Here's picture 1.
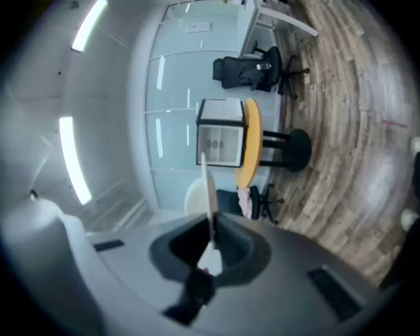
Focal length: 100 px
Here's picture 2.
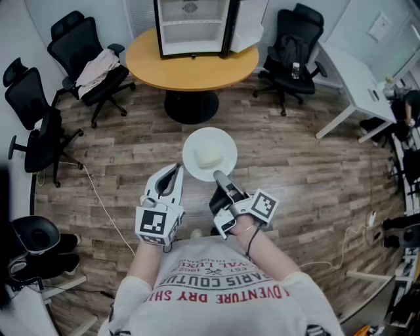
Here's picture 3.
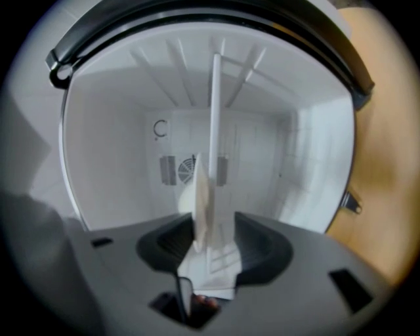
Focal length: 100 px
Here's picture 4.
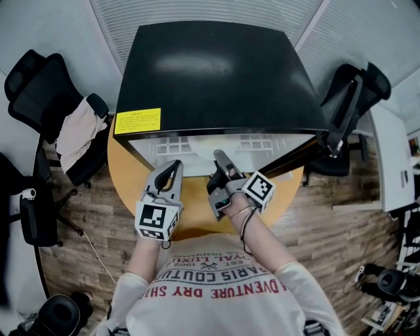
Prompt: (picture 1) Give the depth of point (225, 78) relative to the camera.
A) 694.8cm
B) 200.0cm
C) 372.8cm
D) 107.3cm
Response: D

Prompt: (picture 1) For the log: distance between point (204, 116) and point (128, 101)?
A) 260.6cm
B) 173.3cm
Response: B

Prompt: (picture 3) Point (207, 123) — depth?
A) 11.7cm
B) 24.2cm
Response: B

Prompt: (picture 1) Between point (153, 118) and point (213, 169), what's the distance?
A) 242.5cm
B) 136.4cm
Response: B

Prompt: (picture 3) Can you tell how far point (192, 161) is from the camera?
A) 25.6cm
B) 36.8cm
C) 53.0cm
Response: A

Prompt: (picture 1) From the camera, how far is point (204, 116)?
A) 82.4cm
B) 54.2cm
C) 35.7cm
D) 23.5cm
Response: A

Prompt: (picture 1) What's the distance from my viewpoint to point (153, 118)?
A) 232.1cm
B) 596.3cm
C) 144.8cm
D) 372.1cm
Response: C

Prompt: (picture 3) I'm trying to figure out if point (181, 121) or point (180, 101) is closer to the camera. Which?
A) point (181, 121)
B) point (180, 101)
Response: B

